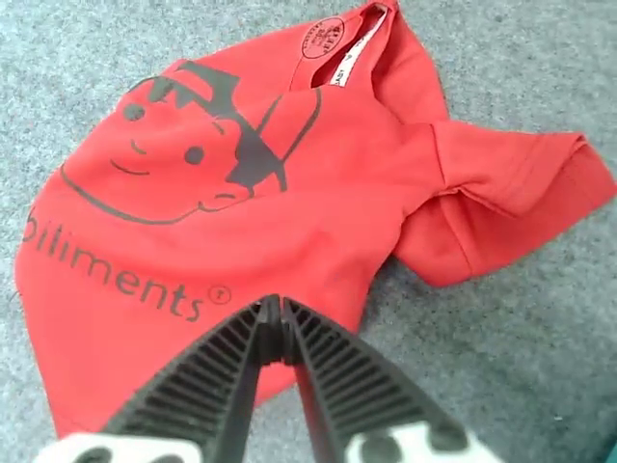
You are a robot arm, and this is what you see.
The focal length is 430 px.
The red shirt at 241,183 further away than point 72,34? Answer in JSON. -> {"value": false}
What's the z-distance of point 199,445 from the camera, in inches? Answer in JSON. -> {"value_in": 3.0}
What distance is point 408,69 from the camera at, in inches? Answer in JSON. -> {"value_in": 9.0}
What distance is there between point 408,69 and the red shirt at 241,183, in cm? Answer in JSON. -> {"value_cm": 10.6}
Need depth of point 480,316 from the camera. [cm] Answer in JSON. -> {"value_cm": 21.0}
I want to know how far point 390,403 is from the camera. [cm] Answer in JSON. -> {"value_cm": 8.5}
